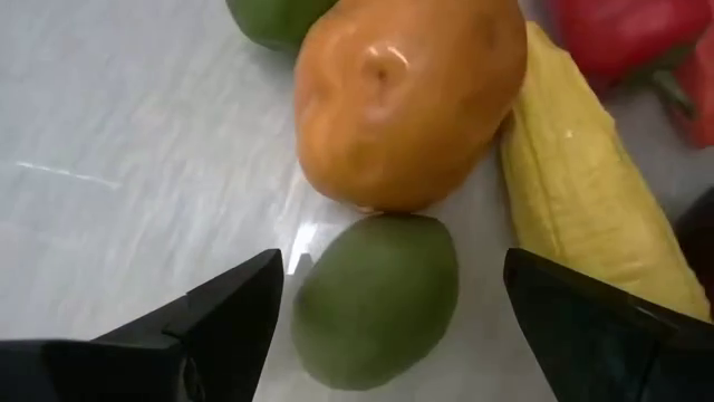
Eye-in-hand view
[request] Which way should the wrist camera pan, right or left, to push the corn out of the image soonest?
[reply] left
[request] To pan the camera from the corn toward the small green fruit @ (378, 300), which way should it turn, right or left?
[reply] left
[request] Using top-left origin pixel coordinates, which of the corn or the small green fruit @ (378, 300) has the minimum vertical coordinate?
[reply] the corn
